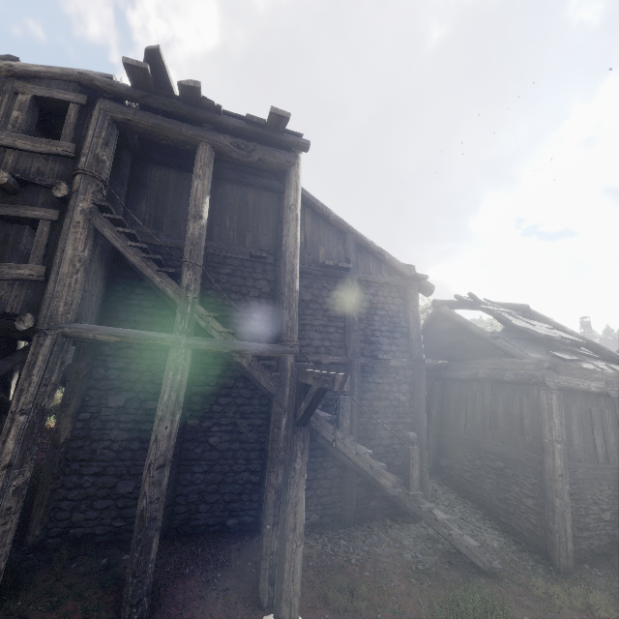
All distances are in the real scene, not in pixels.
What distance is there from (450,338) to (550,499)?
21.5 feet

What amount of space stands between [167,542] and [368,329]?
787 cm

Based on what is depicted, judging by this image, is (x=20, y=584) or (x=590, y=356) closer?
(x=20, y=584)

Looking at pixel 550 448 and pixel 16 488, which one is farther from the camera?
pixel 550 448

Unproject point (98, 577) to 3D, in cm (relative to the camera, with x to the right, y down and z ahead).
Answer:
(-429, 545, 629)

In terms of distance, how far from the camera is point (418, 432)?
1017 centimetres

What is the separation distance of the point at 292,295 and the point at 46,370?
4.98 m

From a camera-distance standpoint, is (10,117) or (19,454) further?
(10,117)

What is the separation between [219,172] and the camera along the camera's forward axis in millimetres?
9672

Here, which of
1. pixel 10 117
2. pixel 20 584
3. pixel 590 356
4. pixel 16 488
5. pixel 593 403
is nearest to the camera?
pixel 16 488

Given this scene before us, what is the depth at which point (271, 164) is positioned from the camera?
802 centimetres

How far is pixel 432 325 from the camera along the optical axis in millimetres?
14945

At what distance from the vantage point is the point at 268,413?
8.88 meters

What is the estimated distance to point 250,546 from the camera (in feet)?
25.2

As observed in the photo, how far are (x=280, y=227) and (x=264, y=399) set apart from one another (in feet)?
17.7

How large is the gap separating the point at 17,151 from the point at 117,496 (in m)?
8.04

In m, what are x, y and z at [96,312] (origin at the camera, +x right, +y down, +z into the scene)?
(-5.24, 0.08, 7.60)

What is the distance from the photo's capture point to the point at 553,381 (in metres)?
9.42

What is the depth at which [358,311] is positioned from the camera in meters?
10.3

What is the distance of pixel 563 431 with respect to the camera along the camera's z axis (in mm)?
8867

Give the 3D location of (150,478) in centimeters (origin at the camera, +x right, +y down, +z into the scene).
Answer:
(-301, 320, 586)

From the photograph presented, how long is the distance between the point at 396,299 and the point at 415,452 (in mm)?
5102

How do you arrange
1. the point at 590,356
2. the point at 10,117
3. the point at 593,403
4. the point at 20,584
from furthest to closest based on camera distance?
the point at 590,356
the point at 593,403
the point at 10,117
the point at 20,584
